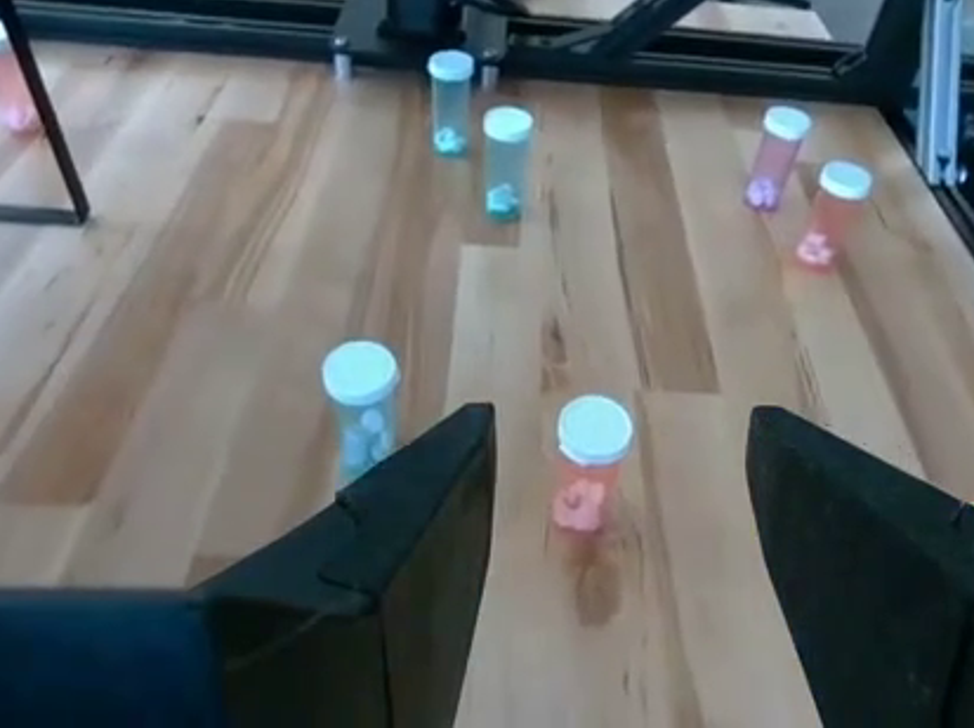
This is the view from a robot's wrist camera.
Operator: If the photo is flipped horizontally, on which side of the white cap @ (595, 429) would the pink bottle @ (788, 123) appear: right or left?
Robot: Left
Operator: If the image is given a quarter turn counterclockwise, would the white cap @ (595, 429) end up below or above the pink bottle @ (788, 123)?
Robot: Below
